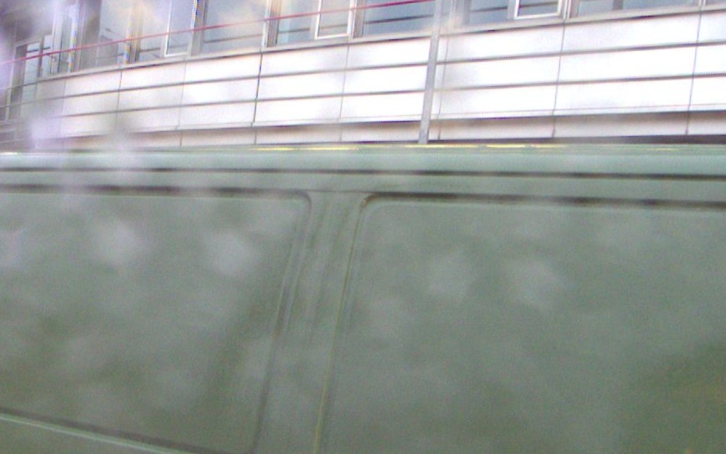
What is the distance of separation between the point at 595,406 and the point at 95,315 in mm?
903

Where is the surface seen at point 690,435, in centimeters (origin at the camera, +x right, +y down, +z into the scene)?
(48, 30, 131)

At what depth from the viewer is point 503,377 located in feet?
4.15

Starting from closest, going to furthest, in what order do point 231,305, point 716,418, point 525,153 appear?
point 716,418 → point 231,305 → point 525,153

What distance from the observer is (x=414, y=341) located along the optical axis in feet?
4.78

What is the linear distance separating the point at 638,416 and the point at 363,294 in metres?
0.51

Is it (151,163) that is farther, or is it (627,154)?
(151,163)

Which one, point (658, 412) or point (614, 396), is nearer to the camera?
point (658, 412)

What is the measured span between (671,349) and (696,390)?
62 mm

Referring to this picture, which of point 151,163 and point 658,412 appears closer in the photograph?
point 658,412

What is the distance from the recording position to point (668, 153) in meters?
1.53

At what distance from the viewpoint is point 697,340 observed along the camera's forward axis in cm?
124

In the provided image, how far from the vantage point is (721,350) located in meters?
1.24

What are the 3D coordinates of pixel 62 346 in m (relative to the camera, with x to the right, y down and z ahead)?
(-0.59, 0.22, 1.53)

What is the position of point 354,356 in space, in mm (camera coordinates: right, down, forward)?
(-15, 203, 1342)

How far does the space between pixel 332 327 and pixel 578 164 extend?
1.56 ft

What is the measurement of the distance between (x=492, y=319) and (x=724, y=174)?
0.40 m

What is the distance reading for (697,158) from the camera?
1490 mm

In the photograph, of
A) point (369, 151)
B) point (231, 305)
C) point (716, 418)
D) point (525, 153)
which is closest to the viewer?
point (716, 418)

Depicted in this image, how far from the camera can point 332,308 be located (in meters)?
1.42

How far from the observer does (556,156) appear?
5.10ft

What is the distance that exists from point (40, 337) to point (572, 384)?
3.29ft

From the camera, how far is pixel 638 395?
48.4 inches
